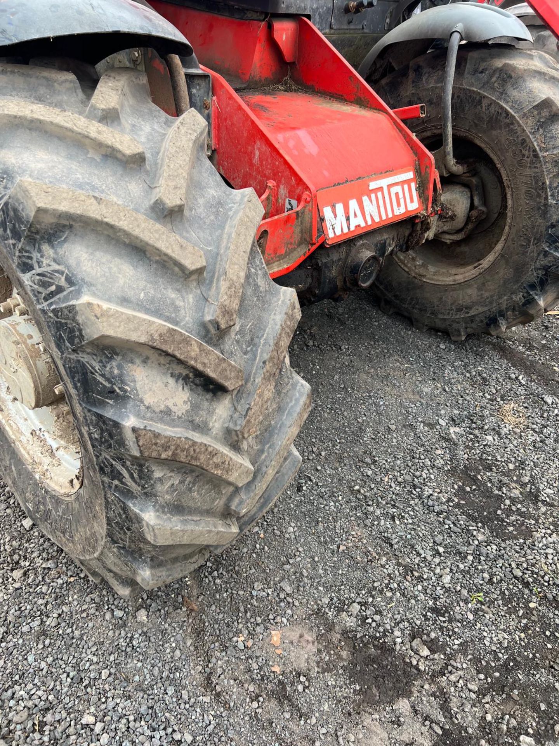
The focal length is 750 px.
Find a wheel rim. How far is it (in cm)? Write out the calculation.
Position in the image: (482, 236)
Edge pixels: (447, 284), (488, 145)
Size in the image = √((488 - 447)² + (284 - 145)²) = 145 px
Physical size ≈ 62.9 cm
Depth = focal length × physical size / size in the image = 750 × 62.9 / 145 = 325.3 cm
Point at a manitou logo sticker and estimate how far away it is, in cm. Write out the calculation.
Position in the image: (367, 204)
Edge pixels: (320, 219), (417, 188)
Size in the image = √((417 - 320)² + (219 - 188)²) = 102 px
Physical size ≈ 33.9 cm
Depth = focal length × physical size / size in the image = 750 × 33.9 / 102 = 249.3 cm
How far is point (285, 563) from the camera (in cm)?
234.3
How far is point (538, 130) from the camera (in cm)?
284.3
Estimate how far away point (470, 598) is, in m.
2.312
